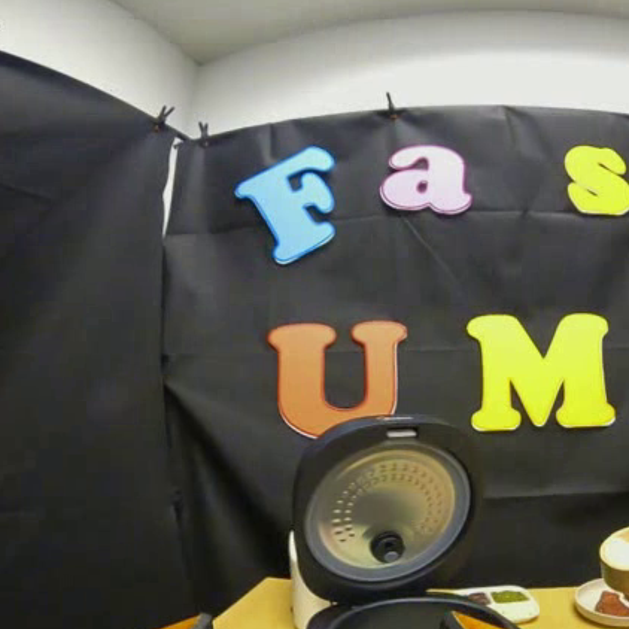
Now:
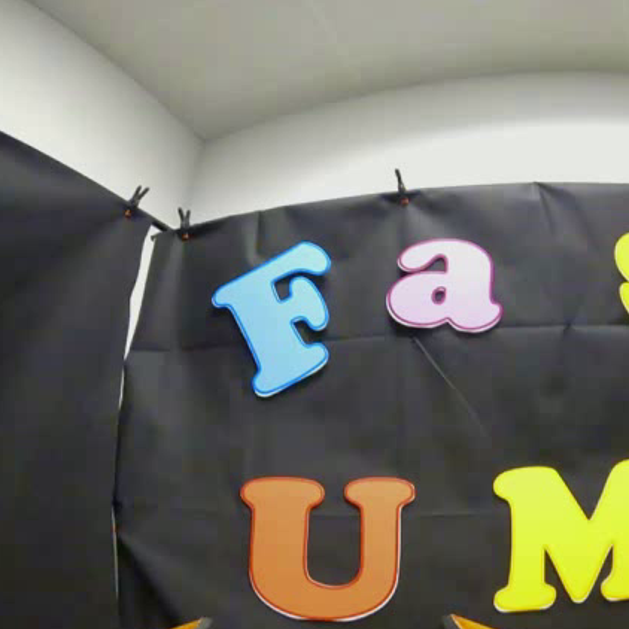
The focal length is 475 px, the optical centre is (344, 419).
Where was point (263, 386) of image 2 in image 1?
[281, 256]
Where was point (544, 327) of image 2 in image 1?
[506, 211]
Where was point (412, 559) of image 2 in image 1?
[406, 385]
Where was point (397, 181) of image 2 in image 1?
[387, 101]
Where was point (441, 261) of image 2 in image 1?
[424, 162]
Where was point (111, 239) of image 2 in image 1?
[144, 149]
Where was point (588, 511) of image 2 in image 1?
[542, 352]
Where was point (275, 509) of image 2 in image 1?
[296, 349]
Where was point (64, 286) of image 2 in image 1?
[112, 186]
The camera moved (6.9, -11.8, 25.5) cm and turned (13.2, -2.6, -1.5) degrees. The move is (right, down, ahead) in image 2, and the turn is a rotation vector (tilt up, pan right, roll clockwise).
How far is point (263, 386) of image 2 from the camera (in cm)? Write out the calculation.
Same point in image 1: (281, 256)
Lens distortion: too large to triangulate
Depth by eye ≈ 94.8 cm
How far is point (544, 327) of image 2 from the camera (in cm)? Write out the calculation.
Same point in image 1: (506, 211)
Lens distortion: too large to triangulate
Depth by eye ≈ 86.2 cm
